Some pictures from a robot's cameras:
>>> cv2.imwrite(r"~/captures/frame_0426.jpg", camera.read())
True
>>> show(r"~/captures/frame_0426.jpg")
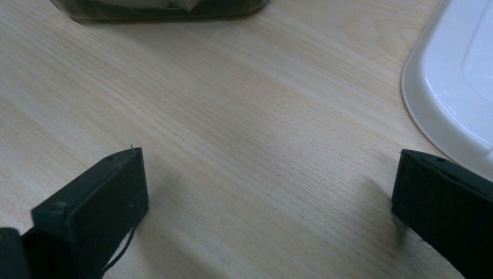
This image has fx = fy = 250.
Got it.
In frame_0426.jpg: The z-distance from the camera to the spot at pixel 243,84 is 4.8 inches.
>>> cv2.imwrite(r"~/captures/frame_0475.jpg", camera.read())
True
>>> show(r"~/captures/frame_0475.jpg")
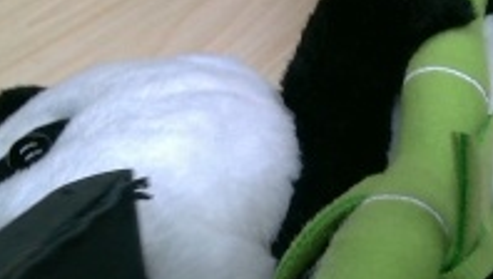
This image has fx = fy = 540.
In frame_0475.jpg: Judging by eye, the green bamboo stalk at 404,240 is 3.1 inches from the camera.
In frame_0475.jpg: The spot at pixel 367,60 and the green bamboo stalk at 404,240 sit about 2.3 inches from each other.
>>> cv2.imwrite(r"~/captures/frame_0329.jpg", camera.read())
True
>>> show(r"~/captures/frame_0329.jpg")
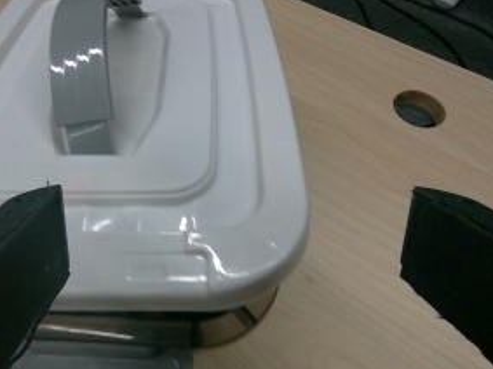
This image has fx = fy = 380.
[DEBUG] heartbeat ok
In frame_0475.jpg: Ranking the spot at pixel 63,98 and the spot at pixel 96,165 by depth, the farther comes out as the spot at pixel 63,98.
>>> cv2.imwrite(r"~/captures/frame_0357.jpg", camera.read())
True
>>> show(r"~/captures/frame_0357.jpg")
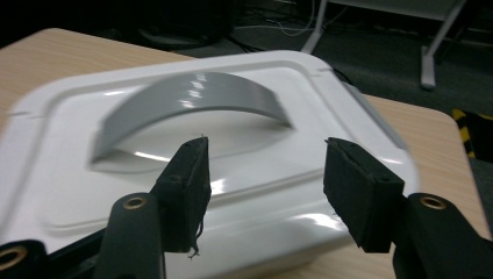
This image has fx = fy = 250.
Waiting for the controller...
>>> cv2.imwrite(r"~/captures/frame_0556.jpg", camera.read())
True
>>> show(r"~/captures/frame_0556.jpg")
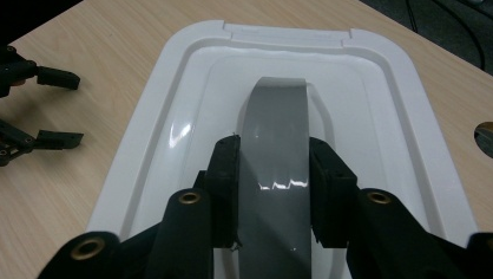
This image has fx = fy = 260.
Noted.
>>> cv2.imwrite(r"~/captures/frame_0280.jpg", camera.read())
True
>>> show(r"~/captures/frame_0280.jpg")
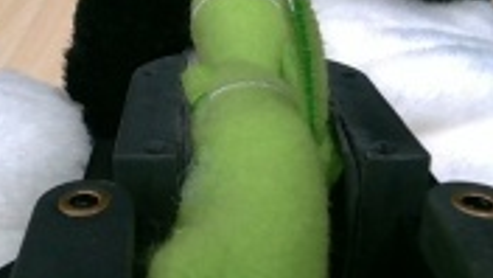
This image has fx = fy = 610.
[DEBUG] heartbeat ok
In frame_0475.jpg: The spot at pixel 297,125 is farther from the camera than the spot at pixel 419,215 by 2.0 inches.
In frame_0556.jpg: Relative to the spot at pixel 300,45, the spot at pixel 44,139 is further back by 3.1 inches.
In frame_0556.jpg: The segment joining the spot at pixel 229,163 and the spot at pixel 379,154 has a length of 3.6 inches.
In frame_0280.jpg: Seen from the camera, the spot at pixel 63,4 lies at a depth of 16.9 inches.
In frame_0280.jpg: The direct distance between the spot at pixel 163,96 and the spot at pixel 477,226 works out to 1.8 inches.
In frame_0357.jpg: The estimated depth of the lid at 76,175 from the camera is 6.7 inches.
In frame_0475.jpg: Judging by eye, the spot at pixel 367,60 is 4.9 inches from the camera.
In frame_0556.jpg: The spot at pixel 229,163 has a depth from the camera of 3.1 inches.
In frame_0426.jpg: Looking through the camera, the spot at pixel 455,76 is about 4.4 inches away.
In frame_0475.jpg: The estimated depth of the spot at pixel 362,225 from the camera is 3.2 inches.
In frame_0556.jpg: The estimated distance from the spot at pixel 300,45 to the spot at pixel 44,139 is 10.3 inches.
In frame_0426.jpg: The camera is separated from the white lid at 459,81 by 4.4 inches.
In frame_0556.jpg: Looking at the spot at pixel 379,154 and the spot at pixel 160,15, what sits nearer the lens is the spot at pixel 379,154.
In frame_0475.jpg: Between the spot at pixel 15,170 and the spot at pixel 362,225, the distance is 3.1 inches.
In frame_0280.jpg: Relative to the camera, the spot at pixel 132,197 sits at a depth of 3.0 inches.
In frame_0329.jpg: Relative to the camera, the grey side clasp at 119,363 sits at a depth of 9.8 inches.
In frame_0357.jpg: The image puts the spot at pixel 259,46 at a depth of 69.7 inches.
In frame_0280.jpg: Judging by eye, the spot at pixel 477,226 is 2.8 inches from the camera.
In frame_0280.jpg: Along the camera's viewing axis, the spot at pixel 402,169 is 3.1 inches out.
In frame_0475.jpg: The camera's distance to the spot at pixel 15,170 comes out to 5.0 inches.
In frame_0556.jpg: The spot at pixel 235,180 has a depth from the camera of 2.9 inches.
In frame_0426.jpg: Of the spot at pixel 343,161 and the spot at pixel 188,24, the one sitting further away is the spot at pixel 188,24.
